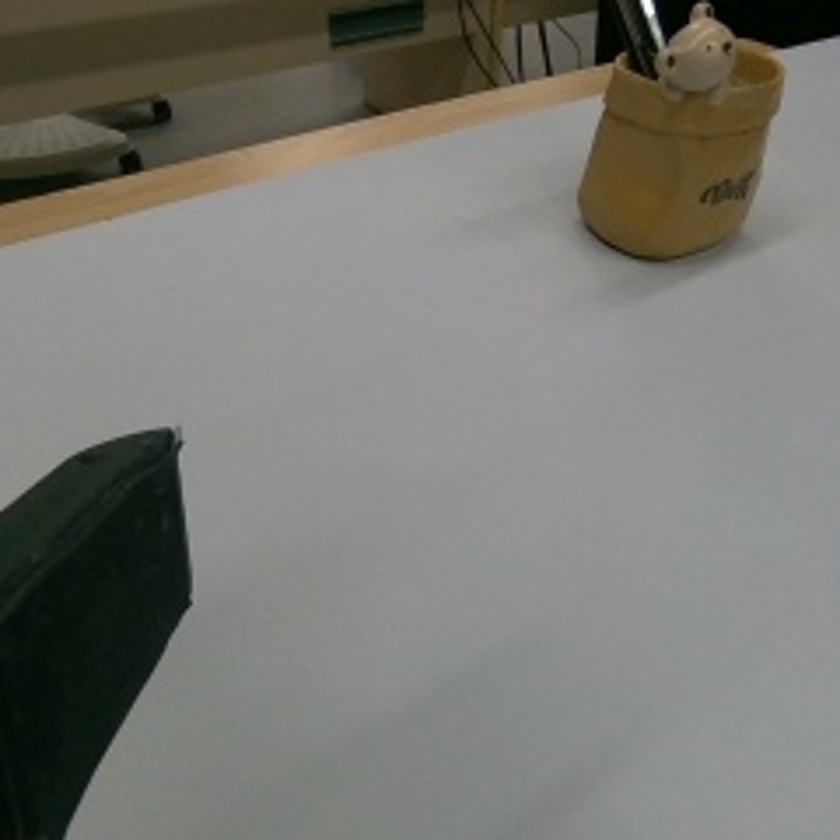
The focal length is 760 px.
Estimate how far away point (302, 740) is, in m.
0.186
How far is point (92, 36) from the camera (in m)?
1.260
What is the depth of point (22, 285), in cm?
34.0
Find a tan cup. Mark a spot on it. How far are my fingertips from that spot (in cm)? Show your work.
Where the fingertips would meet: pixel (507, 462), depth ≈ 11.2 cm
Tan cup: pixel (670, 176), depth ≈ 32.9 cm
Forward = object depth - fingertip depth = 32.9 - 11.2 = 21.7 cm
Right of the fingertips ≈ 9.2 cm
Down from the fingertips ≈ -11.2 cm
Total distance = √(forward² + right² + down²) = √(21.7² + 9.2² + (-11.2)²) = 26.1 cm
